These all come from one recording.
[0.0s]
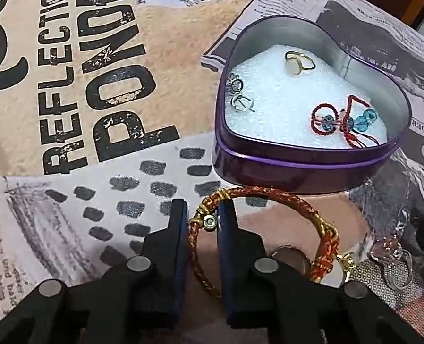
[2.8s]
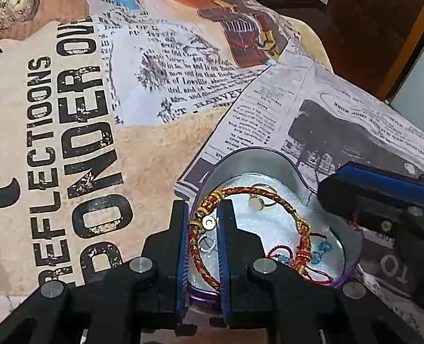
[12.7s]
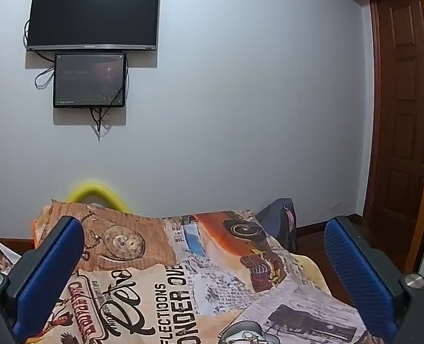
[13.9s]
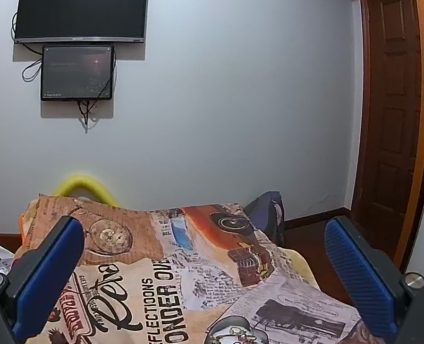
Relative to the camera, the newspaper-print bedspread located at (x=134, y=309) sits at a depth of 19.6 inches.
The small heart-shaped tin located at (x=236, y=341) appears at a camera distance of 16.1 inches.
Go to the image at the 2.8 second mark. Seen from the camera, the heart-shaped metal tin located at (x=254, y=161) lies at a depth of 7.2 inches.
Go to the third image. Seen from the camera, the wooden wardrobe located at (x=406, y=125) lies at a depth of 69.0 inches.
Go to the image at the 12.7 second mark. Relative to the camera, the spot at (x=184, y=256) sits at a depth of 33.3 inches.
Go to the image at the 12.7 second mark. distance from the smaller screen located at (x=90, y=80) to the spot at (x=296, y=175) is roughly 58.1 inches
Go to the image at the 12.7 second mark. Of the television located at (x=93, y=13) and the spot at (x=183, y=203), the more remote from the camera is the spot at (x=183, y=203).
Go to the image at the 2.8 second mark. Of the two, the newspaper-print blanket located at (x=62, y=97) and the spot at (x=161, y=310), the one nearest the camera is the spot at (x=161, y=310).
